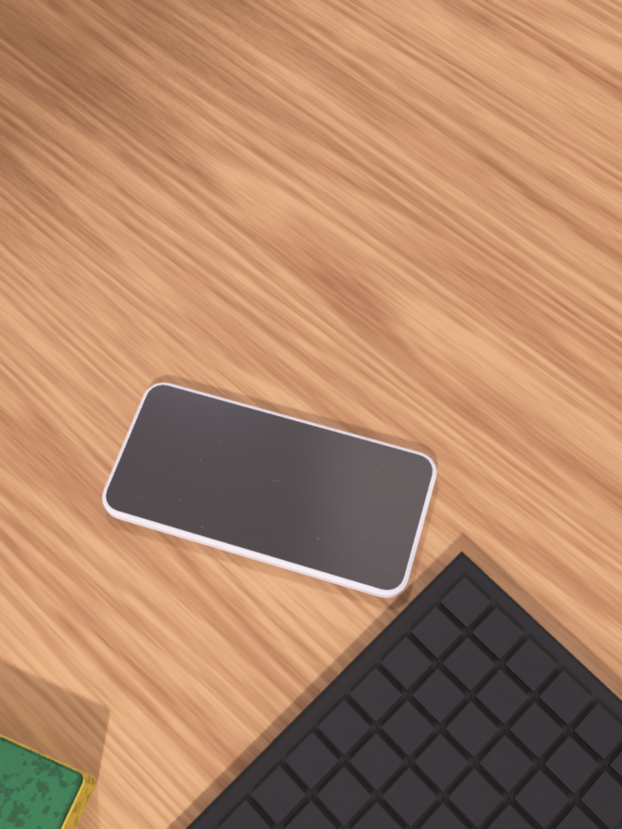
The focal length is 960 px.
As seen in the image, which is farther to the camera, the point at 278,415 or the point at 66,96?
the point at 66,96

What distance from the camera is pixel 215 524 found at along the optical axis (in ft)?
1.47

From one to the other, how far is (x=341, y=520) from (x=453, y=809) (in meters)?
0.13

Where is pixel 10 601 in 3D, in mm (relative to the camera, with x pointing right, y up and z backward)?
(-140, -87, -444)

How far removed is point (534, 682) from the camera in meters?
0.41

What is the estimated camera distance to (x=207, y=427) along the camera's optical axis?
470 millimetres

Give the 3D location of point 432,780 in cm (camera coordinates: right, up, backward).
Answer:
(5.0, -15.1, -39.4)

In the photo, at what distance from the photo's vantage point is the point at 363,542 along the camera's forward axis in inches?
17.49

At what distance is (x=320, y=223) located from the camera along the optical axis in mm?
528

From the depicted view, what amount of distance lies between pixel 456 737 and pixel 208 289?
0.847ft

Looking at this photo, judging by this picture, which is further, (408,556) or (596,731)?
(408,556)

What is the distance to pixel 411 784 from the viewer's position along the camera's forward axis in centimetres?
39.3

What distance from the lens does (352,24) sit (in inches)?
23.10

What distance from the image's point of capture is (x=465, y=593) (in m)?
0.42

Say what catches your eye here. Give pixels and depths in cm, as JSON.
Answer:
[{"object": "phone", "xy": [273, 488], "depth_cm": 45.6}]

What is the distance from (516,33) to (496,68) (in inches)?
1.21

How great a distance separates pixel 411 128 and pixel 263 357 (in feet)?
0.56

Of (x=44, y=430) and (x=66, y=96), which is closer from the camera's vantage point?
(x=44, y=430)
